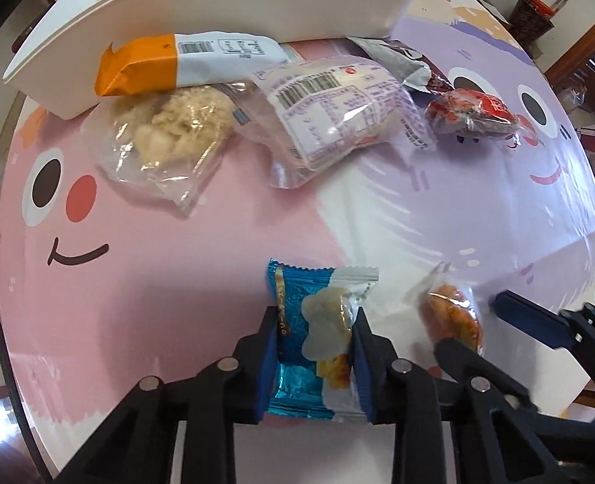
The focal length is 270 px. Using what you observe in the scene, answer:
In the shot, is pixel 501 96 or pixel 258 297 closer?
pixel 258 297

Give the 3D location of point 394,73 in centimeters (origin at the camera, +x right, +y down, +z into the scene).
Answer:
(6.9, -12.5, 15.7)

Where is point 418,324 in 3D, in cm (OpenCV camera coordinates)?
(6.6, 4.5, 12.9)

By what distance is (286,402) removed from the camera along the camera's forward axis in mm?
97

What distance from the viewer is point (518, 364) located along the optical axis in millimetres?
125

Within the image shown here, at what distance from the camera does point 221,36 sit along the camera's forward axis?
0.371 feet

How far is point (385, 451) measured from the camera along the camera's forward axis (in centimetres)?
11.5

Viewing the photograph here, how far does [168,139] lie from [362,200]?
11.4 centimetres

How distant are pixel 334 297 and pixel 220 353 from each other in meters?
0.068

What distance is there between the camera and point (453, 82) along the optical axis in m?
0.161

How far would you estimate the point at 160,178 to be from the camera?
0.460 feet

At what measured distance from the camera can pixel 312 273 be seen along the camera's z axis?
0.380ft

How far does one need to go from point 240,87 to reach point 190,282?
111 millimetres

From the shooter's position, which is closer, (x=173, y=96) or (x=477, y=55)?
(x=173, y=96)

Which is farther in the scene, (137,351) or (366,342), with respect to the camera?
(137,351)

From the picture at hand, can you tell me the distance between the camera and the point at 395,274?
5.26 inches

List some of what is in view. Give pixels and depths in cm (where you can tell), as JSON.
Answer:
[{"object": "red twist-wrapped sweet", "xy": [471, 113], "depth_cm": 12.1}, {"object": "crinkly blue-and-clear foil snack packet", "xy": [312, 336]}, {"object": "orange-ended bar", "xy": [174, 64], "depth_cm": 10.5}, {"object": "smooth white bin", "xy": [225, 3]}, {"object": "pale crumbly bag", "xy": [174, 133], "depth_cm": 12.8}]

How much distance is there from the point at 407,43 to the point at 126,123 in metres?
0.233
